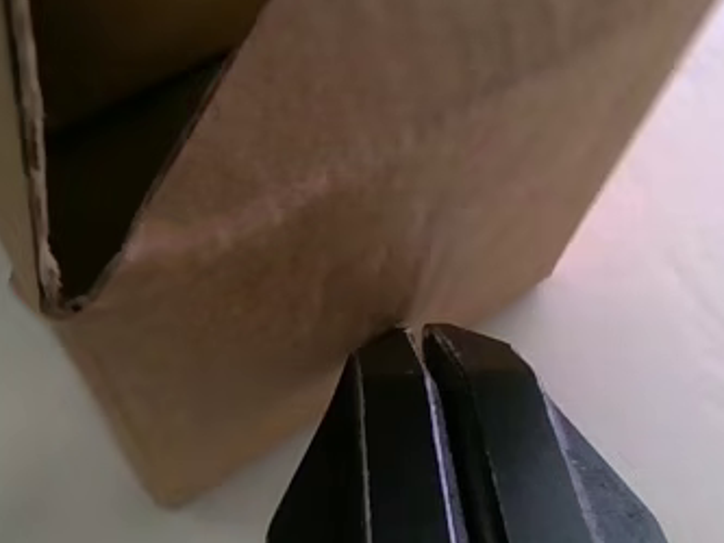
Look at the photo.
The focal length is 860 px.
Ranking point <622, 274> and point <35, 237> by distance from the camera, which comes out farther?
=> Point <622, 274>, by depth.
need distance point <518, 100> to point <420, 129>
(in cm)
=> I'd say 1.0 centimetres.
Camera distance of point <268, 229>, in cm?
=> I'd say 6.8 centimetres.
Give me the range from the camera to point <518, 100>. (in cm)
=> The depth is 7.5 centimetres.
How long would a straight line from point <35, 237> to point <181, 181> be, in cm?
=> Around 1.1 centimetres, point to point.
